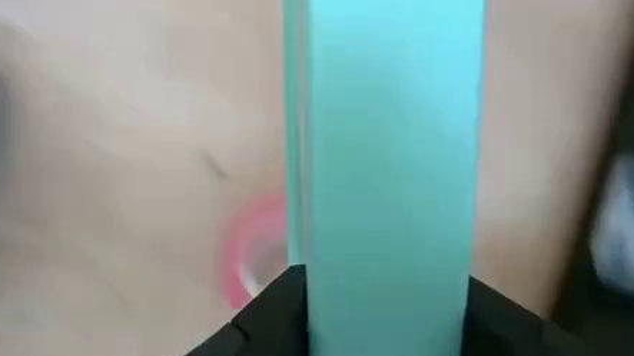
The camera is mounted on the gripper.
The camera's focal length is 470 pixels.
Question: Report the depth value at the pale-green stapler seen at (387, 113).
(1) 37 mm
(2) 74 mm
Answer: 2

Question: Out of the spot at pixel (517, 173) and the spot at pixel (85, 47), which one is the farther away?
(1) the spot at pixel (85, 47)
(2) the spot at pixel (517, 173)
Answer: 2

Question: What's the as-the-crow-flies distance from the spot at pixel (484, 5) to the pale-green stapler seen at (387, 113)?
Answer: 22 mm

